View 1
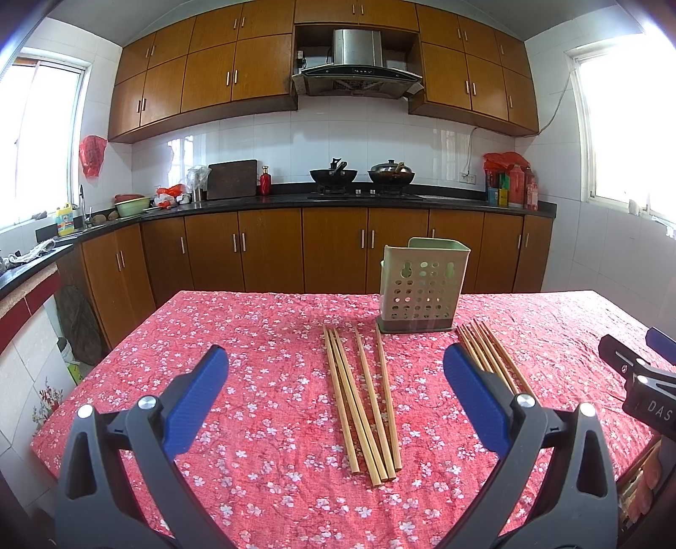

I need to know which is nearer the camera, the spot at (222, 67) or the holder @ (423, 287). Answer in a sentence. Checking the spot at (222, 67) against the holder @ (423, 287), the one with less depth is the holder @ (423, 287).
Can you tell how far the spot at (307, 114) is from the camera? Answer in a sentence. The image puts the spot at (307, 114) at a depth of 1729 mm.
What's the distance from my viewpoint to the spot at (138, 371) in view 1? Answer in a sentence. Measured from the camera, the spot at (138, 371) in view 1 is 272 mm away.
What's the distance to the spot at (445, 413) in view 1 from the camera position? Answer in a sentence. In camera coordinates, the spot at (445, 413) in view 1 has a depth of 241 mm.
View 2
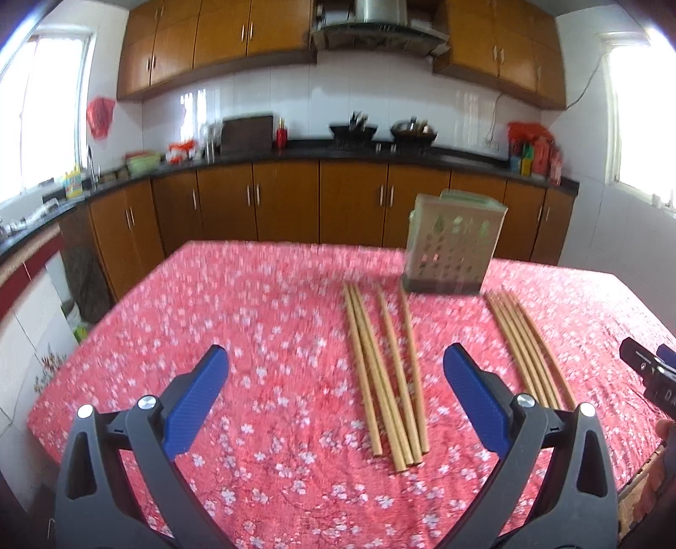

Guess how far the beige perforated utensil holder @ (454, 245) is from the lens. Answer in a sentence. The beige perforated utensil holder @ (454, 245) appears at a camera distance of 328 mm.
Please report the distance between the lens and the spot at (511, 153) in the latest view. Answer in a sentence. From where the picture was taken, the spot at (511, 153) in the latest view is about 1614 mm away.
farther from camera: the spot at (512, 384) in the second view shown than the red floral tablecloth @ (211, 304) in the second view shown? No.
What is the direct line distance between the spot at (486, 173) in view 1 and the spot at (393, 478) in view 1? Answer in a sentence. The straight-line distance between the spot at (486, 173) in view 1 and the spot at (393, 478) in view 1 is 2357 mm.
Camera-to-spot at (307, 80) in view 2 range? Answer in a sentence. By my estimate, the spot at (307, 80) in view 2 is 1518 mm from the camera.
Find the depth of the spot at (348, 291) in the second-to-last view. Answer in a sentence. The distance between the lens and the spot at (348, 291) in the second-to-last view is 1615 mm.
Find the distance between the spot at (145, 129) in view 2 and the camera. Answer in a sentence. From the lens, the spot at (145, 129) in view 2 is about 1613 mm away.
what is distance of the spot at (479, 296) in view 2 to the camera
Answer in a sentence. In camera coordinates, the spot at (479, 296) in view 2 has a depth of 364 mm.
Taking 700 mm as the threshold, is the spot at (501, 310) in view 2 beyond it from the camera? No.
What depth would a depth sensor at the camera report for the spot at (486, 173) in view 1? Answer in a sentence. The spot at (486, 173) in view 1 lies at roughly 1861 mm from the camera.
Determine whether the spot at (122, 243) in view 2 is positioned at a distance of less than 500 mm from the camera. No.
